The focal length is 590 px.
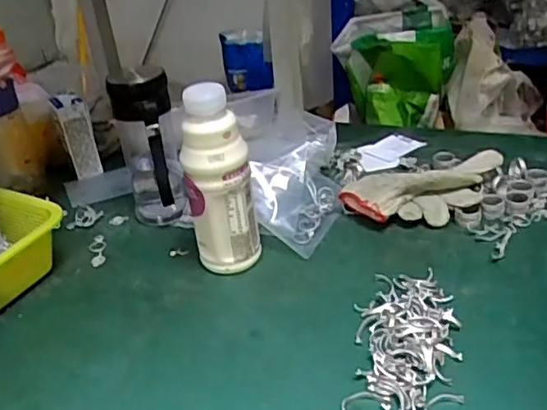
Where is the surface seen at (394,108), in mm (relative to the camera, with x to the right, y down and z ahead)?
(359, -285, 1757)

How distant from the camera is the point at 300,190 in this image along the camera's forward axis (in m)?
0.727

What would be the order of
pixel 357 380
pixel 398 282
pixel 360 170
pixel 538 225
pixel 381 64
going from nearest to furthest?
1. pixel 357 380
2. pixel 398 282
3. pixel 538 225
4. pixel 360 170
5. pixel 381 64

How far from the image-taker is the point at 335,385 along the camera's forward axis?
1.597ft

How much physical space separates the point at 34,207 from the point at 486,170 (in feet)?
1.711

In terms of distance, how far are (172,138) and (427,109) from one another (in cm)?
119.9

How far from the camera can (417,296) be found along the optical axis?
55.6 centimetres

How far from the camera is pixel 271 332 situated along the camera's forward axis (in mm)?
551

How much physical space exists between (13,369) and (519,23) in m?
1.655

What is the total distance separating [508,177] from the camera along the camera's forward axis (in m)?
0.710

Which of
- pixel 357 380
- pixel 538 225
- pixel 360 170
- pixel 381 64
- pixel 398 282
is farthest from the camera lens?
pixel 381 64

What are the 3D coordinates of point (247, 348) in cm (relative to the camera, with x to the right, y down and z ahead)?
(-2.4, 13.0, 53.7)

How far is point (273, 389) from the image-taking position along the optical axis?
1.615 ft

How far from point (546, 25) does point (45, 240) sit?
1433 millimetres

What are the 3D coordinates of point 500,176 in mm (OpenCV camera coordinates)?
(269, -34, 707)

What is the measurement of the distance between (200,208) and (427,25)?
1.327 metres

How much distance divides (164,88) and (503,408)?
45.6 centimetres

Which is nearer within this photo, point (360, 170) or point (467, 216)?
point (467, 216)

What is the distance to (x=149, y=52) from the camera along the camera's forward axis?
2638 millimetres

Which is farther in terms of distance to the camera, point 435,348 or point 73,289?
point 73,289

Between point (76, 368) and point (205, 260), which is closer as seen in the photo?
point (76, 368)

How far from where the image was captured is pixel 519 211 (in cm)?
66.4

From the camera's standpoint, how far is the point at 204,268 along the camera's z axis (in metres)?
0.634
